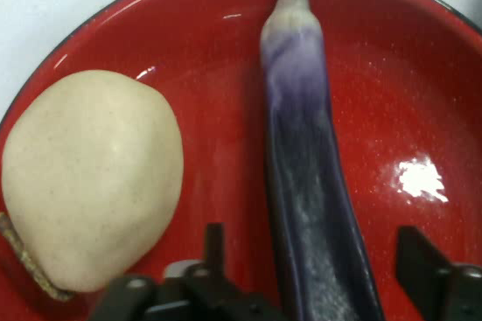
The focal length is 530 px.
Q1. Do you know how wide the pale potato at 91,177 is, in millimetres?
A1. roughly 84 millimetres

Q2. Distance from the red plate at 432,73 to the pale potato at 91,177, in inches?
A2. Best guess: 6.1 inches.

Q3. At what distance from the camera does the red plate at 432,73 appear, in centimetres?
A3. I'd say 23.7 centimetres.

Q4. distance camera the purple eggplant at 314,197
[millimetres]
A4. Somewhere near 208 millimetres.

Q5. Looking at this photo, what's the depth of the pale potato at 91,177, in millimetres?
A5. Roughly 191 millimetres.

